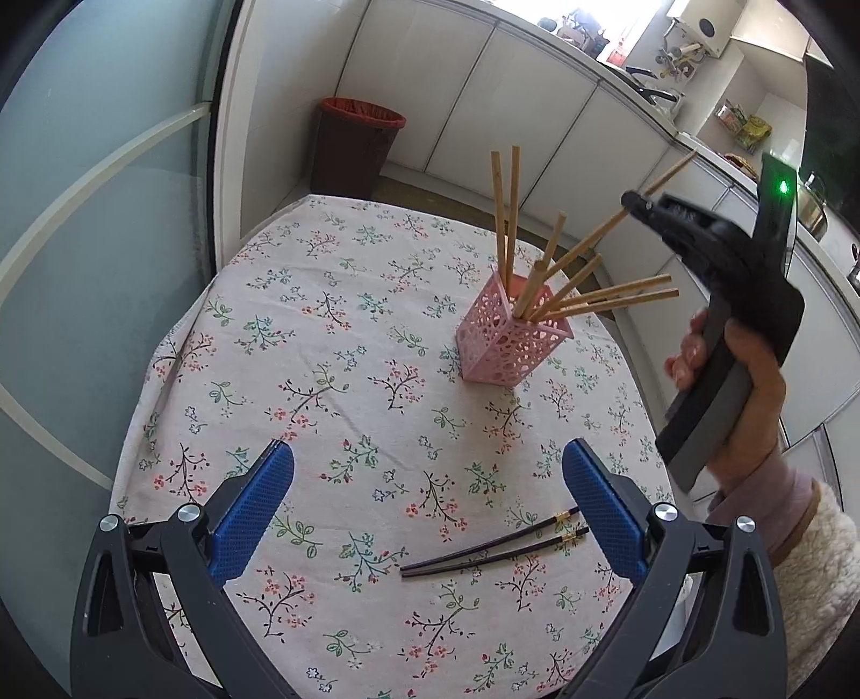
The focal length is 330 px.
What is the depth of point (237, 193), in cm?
30.7
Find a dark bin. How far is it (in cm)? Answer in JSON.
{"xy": [356, 134], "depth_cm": 73.2}
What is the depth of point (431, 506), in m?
0.253
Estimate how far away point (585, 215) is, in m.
1.195
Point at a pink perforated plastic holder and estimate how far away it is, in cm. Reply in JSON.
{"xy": [500, 348], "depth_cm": 30.8}
